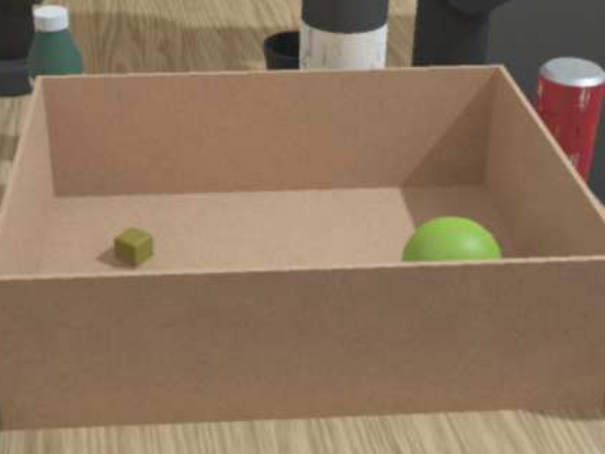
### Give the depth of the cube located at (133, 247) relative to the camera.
approximately 32.3 in

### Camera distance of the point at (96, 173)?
approximately 35.9 in

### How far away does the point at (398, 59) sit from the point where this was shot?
approximately 47.9 in

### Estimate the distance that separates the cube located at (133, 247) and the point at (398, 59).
approximately 20.2 in

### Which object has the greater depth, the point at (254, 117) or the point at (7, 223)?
the point at (254, 117)

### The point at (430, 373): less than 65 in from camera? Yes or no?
yes

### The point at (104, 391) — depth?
approximately 26.2 in

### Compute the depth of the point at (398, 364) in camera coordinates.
approximately 26.7 in

